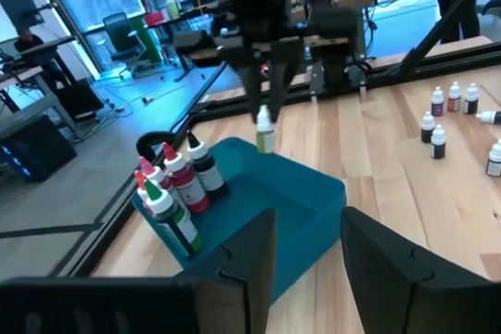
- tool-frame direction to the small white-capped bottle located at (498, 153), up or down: down
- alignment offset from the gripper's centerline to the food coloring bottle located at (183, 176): left: 6.0 inches, down: 3.9 inches
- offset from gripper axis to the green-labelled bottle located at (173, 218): left: 5.6 inches, down: 4.7 inches
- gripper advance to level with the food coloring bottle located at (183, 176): 11.7 inches
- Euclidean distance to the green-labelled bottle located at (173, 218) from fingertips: 11.3 inches
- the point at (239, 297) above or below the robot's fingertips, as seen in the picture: below
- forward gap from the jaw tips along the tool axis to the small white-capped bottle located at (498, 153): 9.5 inches
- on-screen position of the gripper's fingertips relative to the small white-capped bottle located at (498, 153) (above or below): below
